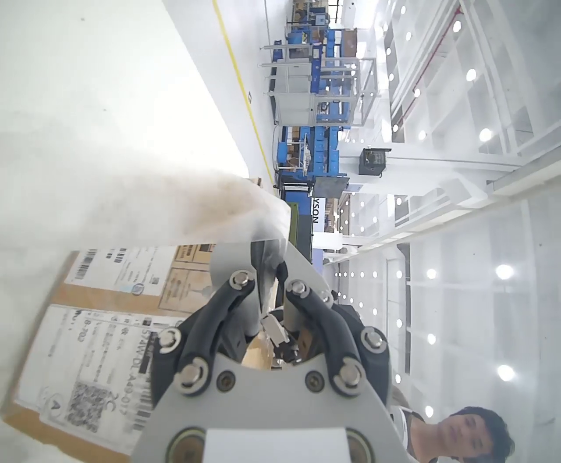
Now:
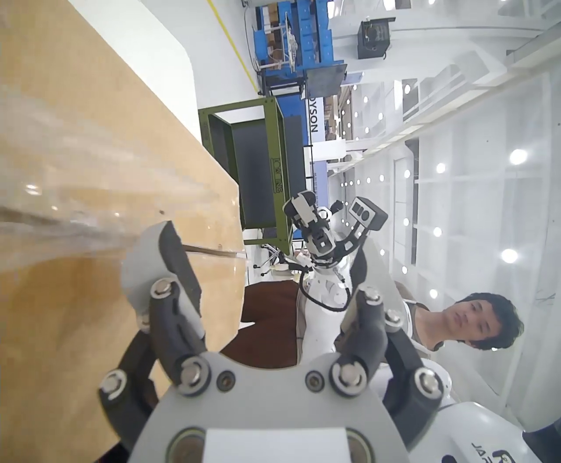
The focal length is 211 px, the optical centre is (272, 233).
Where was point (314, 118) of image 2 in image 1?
[315, 211]
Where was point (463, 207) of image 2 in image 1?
[456, 315]
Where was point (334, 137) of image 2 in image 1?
[332, 230]
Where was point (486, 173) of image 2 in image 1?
[474, 284]
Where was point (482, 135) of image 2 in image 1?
[468, 249]
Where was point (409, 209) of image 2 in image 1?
[402, 310]
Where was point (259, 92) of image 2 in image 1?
[274, 185]
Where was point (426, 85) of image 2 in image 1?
[415, 200]
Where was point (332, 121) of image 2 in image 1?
[332, 217]
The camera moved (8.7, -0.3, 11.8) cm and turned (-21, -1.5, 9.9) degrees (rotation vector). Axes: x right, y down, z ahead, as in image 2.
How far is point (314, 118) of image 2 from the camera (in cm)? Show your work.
Same point in image 1: (315, 211)
Lens distortion: small
Corrected for the turn = (315, 211) rotated by (21, 1.5, -9.9) degrees = (314, 117)
Parallax in y = 117 - 118 = -1 px, too small to triangulate
Depth by eye ≈ 551.9 cm
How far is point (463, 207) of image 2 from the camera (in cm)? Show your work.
Same point in image 1: (456, 315)
Lens distortion: too large to triangulate
Depth by eye ≈ 401.4 cm
